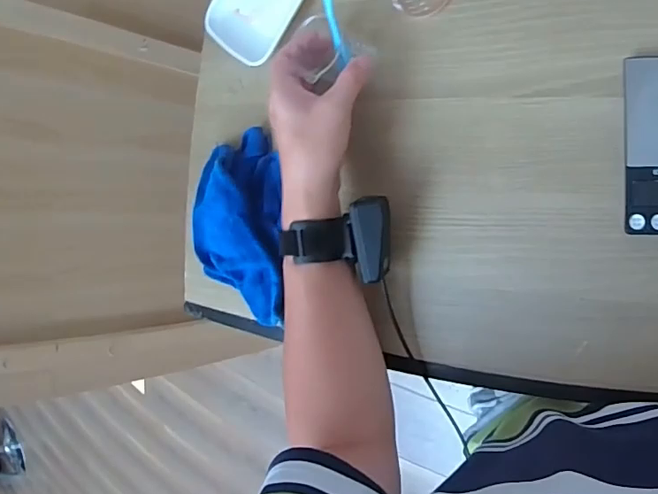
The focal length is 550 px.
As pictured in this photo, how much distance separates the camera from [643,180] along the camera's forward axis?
35.0 cm

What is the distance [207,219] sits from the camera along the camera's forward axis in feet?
1.876

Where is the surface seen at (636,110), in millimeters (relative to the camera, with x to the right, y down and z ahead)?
(226, -98, 347)

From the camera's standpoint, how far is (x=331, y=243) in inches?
17.81

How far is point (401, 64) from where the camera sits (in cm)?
48.2

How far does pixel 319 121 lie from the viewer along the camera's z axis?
1.445 ft

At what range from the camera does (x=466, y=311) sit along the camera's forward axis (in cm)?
45.3

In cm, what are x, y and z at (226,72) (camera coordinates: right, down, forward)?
(-12.5, -19.6, 60.6)

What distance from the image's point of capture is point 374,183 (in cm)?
50.7

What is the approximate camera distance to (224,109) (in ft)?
2.035

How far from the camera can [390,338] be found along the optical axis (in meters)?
0.485
